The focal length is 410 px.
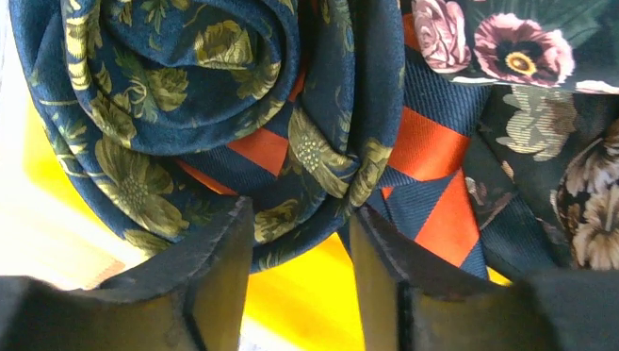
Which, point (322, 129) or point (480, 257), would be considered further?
point (480, 257)

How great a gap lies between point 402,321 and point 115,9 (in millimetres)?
119

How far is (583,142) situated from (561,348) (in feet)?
0.410

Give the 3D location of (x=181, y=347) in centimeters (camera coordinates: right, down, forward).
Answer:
(-1.9, 2.6, 6.1)

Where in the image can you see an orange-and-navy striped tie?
[428,152]

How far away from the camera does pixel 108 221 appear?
151 millimetres

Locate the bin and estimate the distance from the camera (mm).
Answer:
(310, 298), 172 mm

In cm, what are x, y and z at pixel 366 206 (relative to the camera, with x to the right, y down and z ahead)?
(1.9, 1.0, 13.8)

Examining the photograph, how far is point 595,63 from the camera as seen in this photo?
0.076 m

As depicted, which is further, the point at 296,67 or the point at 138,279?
the point at 296,67

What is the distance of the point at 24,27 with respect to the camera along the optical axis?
4.88 inches

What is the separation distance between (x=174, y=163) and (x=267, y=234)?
2.40 inches

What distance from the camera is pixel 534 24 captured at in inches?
3.22

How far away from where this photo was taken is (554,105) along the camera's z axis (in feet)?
0.435

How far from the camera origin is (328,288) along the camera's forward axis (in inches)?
6.92

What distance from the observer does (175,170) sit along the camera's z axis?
0.183 meters

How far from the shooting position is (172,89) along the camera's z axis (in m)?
0.158

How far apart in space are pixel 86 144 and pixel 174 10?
0.055 m

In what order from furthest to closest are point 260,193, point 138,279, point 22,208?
point 22,208 > point 260,193 > point 138,279
